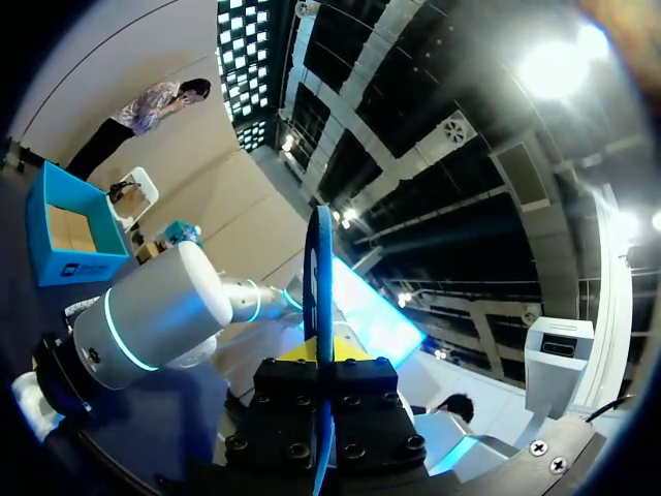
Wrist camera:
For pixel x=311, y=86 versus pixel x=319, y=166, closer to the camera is pixel x=311, y=86.
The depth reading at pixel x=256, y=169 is 2.44 m.
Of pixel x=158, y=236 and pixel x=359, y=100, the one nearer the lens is pixel x=158, y=236.
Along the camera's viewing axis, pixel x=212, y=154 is 2.26 m out.
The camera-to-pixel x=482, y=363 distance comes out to 5.80 m.
